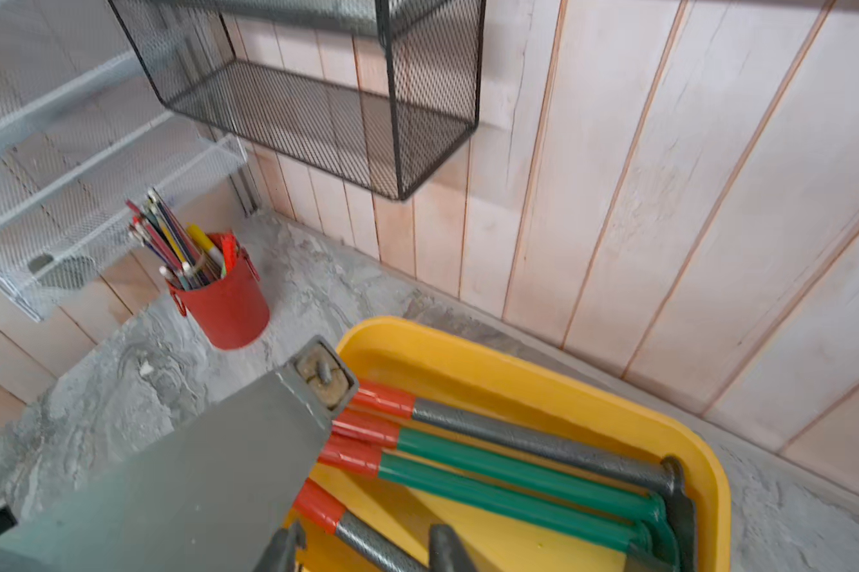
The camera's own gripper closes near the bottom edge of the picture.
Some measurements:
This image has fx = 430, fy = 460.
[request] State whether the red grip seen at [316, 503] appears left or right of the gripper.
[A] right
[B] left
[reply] B
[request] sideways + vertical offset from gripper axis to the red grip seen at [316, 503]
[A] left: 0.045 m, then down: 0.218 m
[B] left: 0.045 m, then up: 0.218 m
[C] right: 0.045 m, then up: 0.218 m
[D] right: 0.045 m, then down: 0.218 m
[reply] A
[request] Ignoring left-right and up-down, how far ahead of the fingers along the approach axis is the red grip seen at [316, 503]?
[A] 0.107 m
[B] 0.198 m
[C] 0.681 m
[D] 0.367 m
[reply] B
